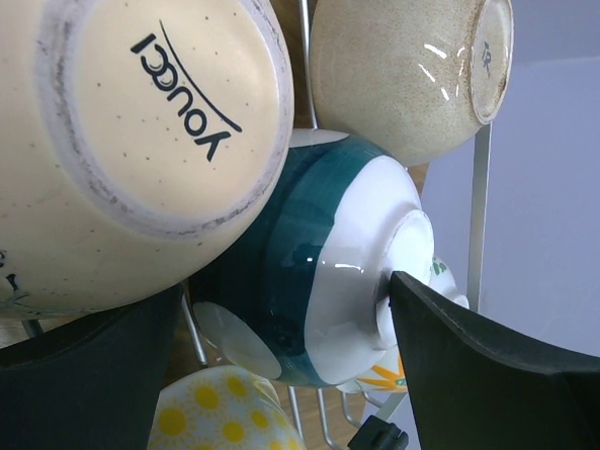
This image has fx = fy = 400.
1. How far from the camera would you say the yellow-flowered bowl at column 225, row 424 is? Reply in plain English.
Looks like 14.9 cm.
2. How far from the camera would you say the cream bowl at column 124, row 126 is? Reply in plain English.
Looks like 6.0 cm.
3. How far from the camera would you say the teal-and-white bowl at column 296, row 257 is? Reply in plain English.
Looks like 13.0 cm.
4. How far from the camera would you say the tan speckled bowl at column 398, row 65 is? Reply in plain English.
Looks like 17.0 cm.
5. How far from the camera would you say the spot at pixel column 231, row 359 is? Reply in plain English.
Looks like 15.7 cm.
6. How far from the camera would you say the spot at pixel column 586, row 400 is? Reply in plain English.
Looks like 4.6 cm.
